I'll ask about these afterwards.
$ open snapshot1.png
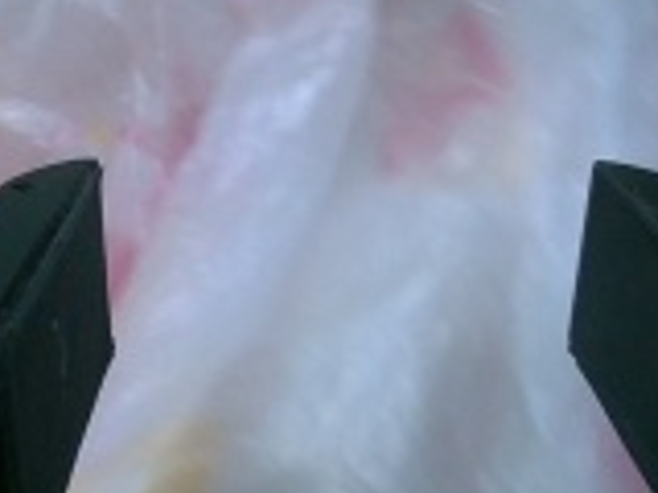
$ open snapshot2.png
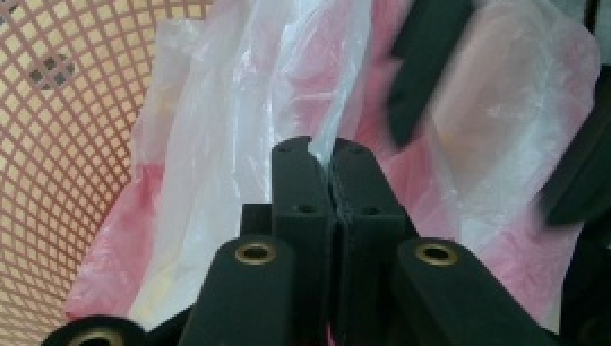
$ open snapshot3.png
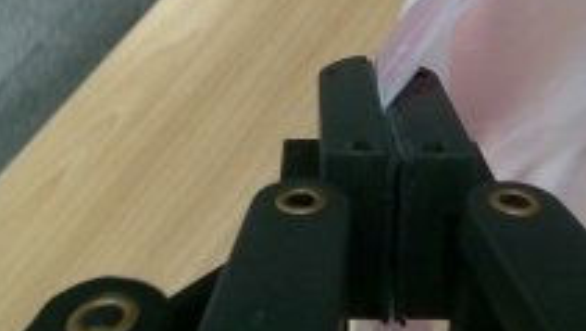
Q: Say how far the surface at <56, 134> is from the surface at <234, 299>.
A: 41.1 cm
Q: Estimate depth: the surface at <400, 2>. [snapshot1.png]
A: 17.9 cm
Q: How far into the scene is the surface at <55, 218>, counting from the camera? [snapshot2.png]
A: 30.8 cm
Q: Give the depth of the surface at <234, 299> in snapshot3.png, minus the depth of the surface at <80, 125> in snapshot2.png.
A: -25.1 cm
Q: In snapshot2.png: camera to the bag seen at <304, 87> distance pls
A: 16.5 cm
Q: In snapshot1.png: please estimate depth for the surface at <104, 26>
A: 28.1 cm
